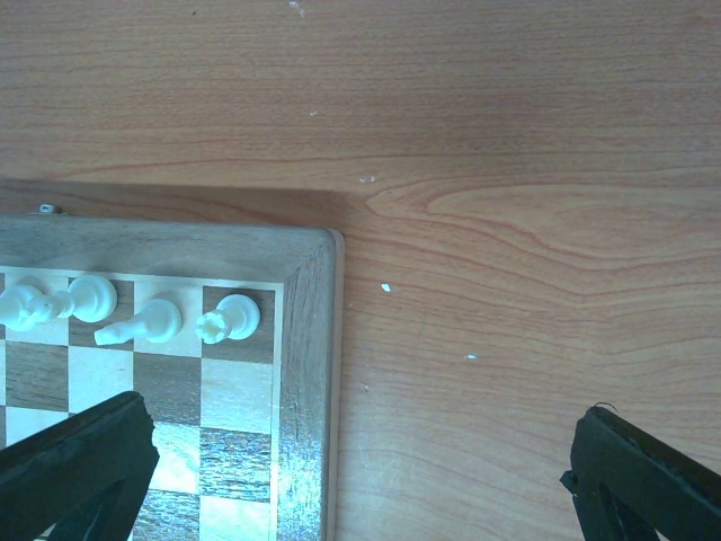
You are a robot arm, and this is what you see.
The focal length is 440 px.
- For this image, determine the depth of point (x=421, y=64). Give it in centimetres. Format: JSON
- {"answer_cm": 18.6}
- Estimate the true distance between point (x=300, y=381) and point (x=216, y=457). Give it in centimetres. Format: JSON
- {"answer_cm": 5.0}
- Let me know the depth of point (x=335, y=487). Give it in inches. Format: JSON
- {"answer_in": 7.7}
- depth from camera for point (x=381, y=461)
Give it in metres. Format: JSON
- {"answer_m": 0.201}
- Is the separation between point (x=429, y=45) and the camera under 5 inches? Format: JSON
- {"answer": false}
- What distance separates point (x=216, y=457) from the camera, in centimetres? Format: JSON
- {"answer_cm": 18.4}
